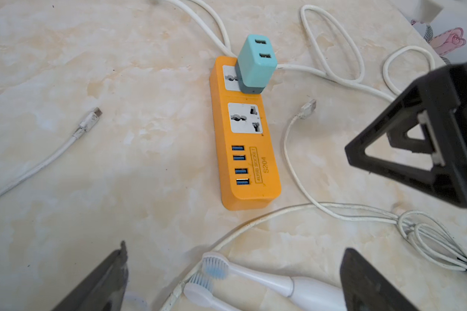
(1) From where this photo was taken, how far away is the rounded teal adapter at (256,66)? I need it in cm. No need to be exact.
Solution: 24 centimeters
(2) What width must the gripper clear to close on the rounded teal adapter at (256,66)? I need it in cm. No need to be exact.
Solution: 4 centimeters
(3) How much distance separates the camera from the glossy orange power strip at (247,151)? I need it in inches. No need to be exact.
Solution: 9 inches
